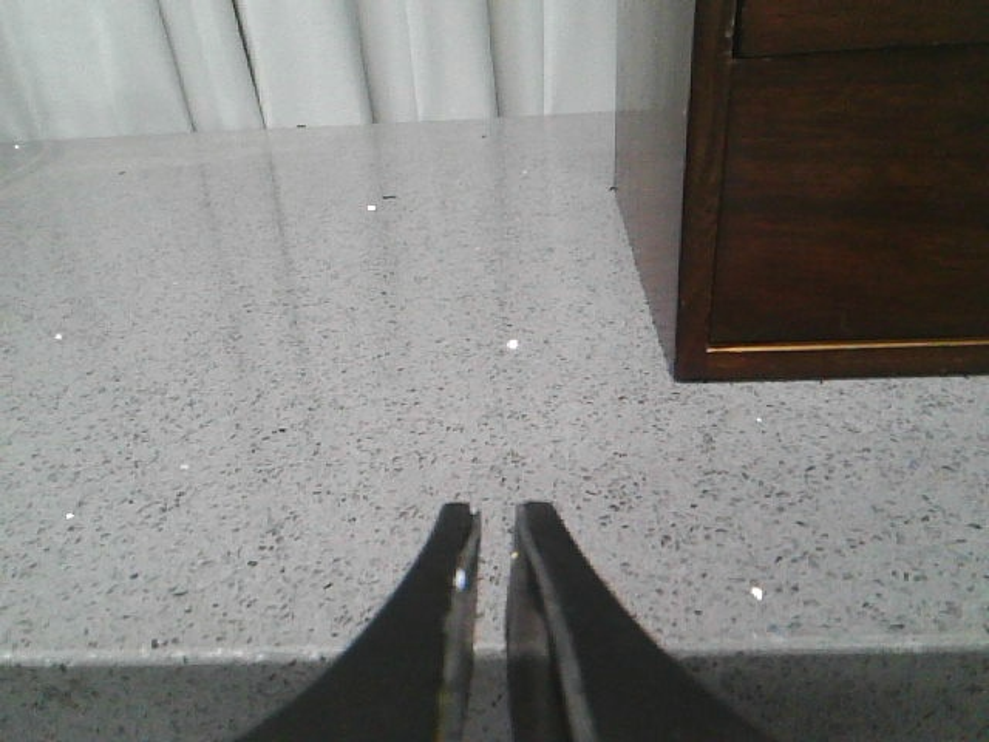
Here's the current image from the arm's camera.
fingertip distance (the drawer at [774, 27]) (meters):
0.189
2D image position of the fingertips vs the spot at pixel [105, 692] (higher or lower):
higher
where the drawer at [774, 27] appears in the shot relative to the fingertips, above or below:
above
